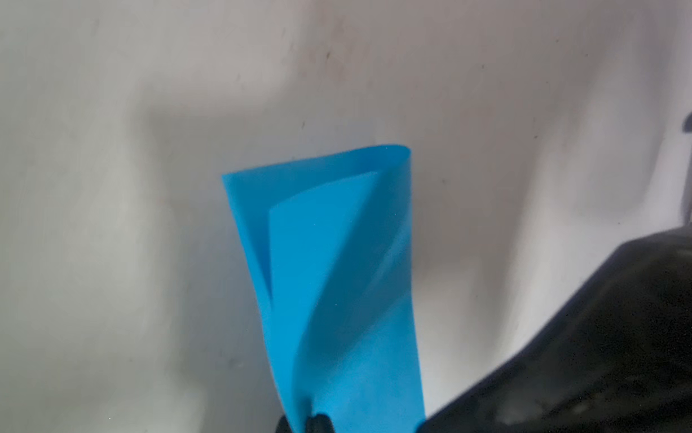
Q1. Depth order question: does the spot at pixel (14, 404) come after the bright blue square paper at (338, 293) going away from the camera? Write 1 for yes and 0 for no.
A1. 0

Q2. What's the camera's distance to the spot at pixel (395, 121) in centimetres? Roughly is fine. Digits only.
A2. 11

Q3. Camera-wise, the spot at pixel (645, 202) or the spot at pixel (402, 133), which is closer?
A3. spot at pixel (402, 133)

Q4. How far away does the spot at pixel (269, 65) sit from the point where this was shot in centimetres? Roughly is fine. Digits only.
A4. 9

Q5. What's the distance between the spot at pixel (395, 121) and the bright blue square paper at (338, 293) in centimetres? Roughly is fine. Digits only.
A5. 5

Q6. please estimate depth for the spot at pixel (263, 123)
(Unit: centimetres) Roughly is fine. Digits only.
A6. 9

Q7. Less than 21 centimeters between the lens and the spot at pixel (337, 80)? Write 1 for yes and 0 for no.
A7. 1

